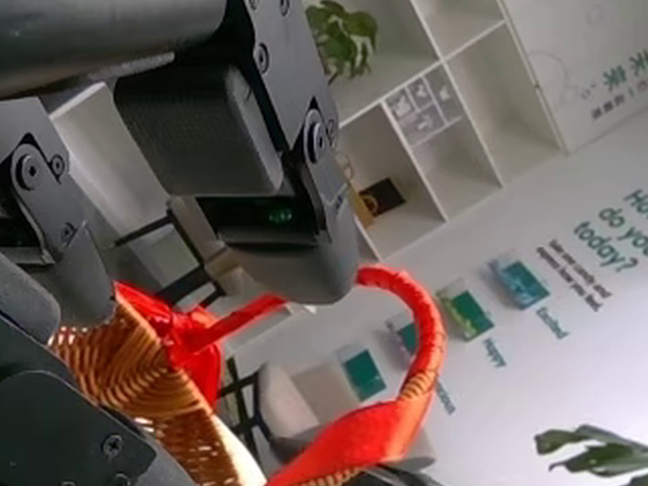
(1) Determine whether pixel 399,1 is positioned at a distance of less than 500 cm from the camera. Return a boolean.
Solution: true
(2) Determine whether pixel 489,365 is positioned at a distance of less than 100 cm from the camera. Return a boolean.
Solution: false
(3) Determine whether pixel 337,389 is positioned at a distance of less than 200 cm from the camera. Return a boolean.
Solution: false
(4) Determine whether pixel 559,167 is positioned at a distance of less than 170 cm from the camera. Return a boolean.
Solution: false
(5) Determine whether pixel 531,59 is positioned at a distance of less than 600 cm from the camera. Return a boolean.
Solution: true
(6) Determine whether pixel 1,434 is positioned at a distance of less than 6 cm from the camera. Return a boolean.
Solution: false
